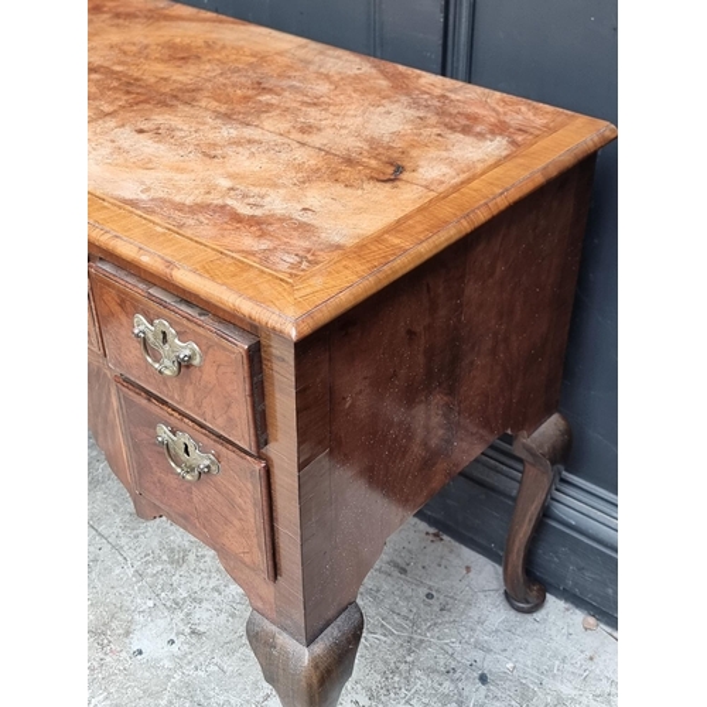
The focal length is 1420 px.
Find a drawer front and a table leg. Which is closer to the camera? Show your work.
Drawer front: at (195, 491), depth ≈ 150.7 cm
Table leg: at (532, 506), depth ≈ 195.3 cm
Comparison: 150.7 < 195.3
Closer: drawer front
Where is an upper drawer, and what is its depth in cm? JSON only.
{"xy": [183, 334], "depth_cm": 138.7}
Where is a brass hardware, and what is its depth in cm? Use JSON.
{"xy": [164, 347], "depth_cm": 141.7}
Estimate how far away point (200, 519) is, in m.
1.529
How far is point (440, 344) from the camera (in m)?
1.501
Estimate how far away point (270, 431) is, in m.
1.377
